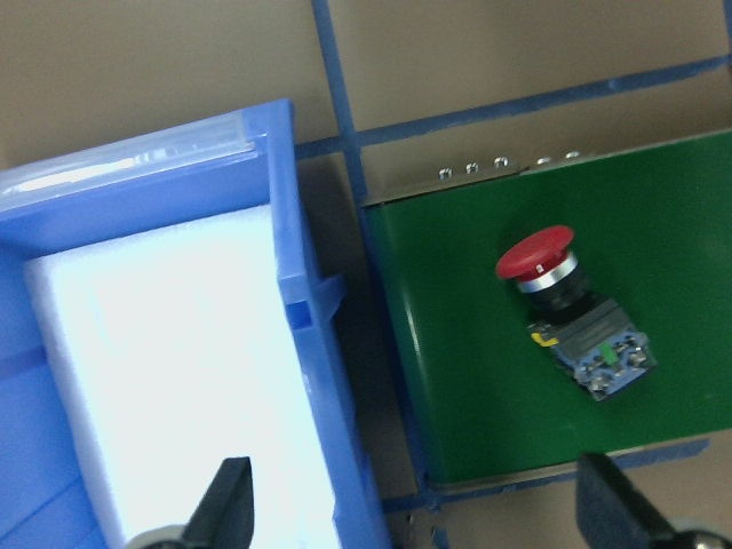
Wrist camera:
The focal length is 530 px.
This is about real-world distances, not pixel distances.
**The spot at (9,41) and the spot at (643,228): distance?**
Estimated: 0.386 meters.

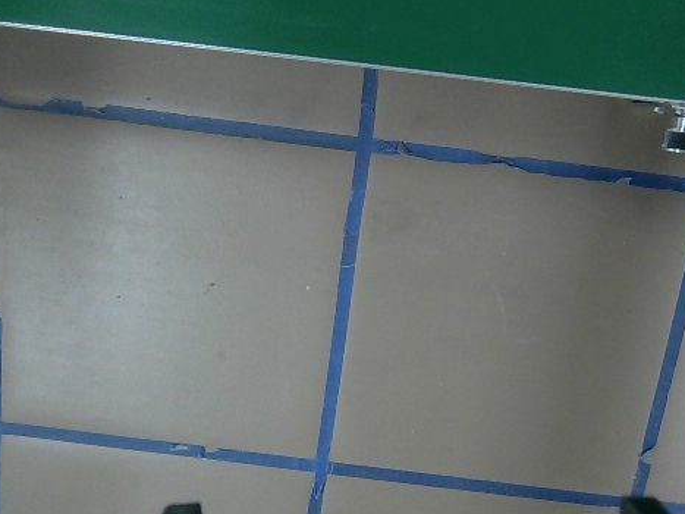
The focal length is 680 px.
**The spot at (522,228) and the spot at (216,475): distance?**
Estimated: 0.287 meters.

